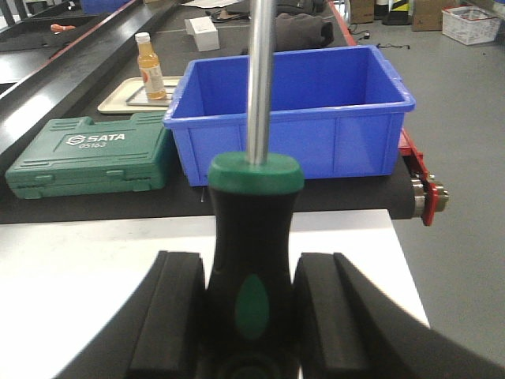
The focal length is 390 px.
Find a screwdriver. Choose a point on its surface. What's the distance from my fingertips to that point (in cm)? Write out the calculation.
Where the fingertips would meet: pixel (253, 274), depth ≈ 12.0 cm
Screwdriver: pixel (255, 183), depth ≈ 9.1 cm
Ahead = object depth − fingertip depth = 9.1 − 12.0 = -2.9 cm
Right of the fingertips ≈ 0.0 cm
Down from the fingertips ≈ -2.8 cm
Total distance = √(ahead² + right² + down²) = √((-2.9)² + 0.0² + (-2.8)²) = 4.0 cm
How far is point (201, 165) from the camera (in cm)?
83.2
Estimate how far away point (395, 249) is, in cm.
71.6
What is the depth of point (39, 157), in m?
0.89
